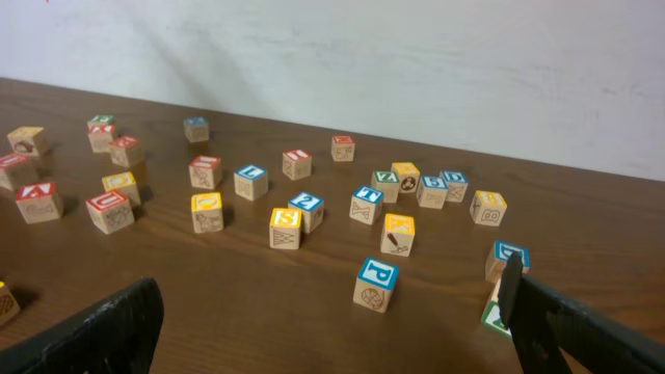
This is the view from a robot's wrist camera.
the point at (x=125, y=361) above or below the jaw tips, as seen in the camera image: below
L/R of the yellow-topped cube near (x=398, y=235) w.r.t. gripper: right
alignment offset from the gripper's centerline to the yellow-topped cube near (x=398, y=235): right: 6.8 cm and down: 11.6 cm
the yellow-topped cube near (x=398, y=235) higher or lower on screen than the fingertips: higher
